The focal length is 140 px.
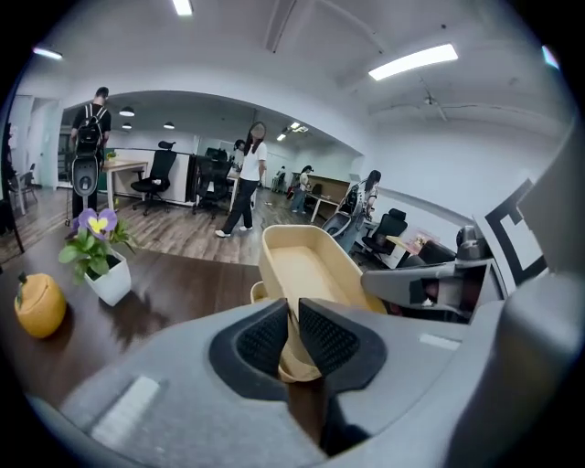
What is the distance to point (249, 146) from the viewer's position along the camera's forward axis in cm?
152.8

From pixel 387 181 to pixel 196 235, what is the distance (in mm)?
3441

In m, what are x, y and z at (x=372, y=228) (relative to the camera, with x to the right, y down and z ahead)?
(1.584, -0.099, 2.460)

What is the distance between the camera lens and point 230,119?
12.637 ft

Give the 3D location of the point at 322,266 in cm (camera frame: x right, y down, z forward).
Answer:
(4.6, 4.9, 19.8)

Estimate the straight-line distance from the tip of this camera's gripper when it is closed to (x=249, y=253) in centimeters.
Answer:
161.1

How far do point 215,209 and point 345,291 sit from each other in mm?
2921

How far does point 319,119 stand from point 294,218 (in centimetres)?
237.3

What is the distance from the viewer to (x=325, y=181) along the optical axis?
4.555m

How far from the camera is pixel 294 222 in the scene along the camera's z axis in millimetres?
3349

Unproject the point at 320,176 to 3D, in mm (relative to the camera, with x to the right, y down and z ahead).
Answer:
(1072, -2072, 4798)

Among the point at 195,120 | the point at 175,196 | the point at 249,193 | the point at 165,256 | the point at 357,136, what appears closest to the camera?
the point at 165,256

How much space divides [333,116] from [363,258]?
2892 millimetres

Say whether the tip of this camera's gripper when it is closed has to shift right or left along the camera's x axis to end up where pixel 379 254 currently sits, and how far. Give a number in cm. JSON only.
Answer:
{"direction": "right", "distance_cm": 172.9}

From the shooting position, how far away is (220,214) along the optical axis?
2.435 metres

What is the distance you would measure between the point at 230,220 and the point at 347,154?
3727 millimetres

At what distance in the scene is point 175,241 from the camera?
1331 mm

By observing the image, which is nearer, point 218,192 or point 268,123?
point 218,192

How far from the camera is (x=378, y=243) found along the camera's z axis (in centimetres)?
211.4

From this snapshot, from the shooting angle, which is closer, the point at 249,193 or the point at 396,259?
the point at 249,193

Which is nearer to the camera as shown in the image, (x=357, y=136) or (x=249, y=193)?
(x=249, y=193)

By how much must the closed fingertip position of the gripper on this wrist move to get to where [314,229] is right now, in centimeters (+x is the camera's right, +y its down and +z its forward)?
(2.8, -5.8, 9.9)

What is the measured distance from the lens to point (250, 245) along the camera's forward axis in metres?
1.805

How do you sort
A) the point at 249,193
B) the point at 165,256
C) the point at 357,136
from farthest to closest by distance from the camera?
the point at 357,136 > the point at 249,193 > the point at 165,256

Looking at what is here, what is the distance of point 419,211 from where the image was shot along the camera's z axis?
6.061 ft

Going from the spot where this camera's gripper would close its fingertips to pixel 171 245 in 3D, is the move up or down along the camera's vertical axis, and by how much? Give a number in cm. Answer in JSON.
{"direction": "down", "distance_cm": 8.4}

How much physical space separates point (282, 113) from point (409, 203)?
2800 mm
